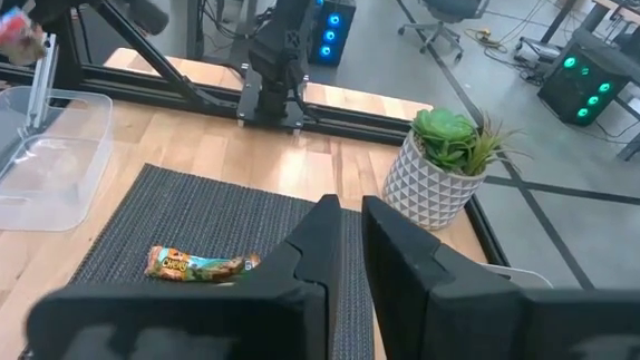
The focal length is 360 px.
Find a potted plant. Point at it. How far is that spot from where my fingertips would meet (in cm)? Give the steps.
Where the fingertips would meet: pixel (345, 219), depth ~ 10.9 cm
Potted plant: pixel (449, 148), depth ~ 51.7 cm
Forward = object depth - fingertip depth = 51.7 - 10.9 = 40.8 cm
Right of the fingertips ~ 19.0 cm
Down from the fingertips ~ -3.2 cm
Distance = sqrt(forward**2 + right**2 + down**2) = sqrt(40.8**2 + 19.0**2 + (-3.2)**2) = 45.1 cm
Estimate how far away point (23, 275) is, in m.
0.400
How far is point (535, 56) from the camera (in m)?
3.769
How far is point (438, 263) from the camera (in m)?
0.067
